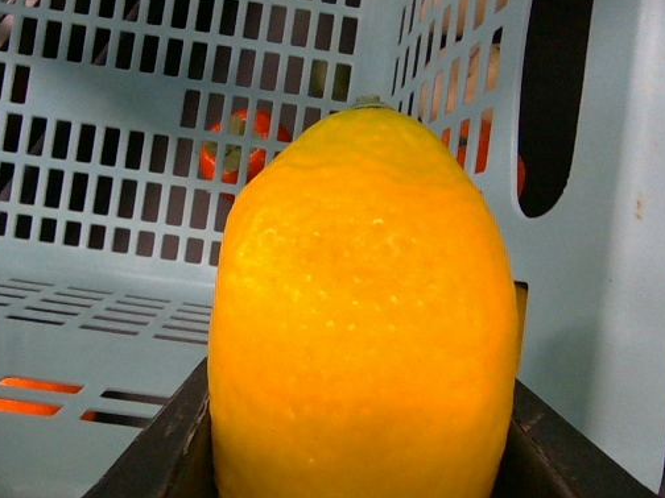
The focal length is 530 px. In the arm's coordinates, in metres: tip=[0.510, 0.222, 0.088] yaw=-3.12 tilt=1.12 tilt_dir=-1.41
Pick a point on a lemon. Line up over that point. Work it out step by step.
Lemon: at (359, 340)
Spot straight below the gripper: (340, 370)
Gap right in the image ≈ 0.010 m
Gap up in the image ≈ -0.009 m (as if seen from straight overhead; perspective puts the point's pixel above the landing spot)
Image right, in the arm's axes = (cos(yaw), sin(yaw)) = (cos(-3.12), sin(-3.12)) = (-1.000, -0.022)
Image up, in the arm's axes = (-sin(yaw), cos(yaw)) = (0.022, -1.000)
Move = gap right · image right + gap up · image up = 0.010 · (-1.000, -0.022) + (-0.009) · (0.022, -1.000) = (-0.010, 0.009) m
New position = tip + move = (0.510, 0.222) + (-0.010, 0.009) = (0.500, 0.231) m
Length of the move = √((-0.010)² + 0.009²) = 0.013 m
Already lined up (within 0.02 m)? 0.013 < 0.02, so yes
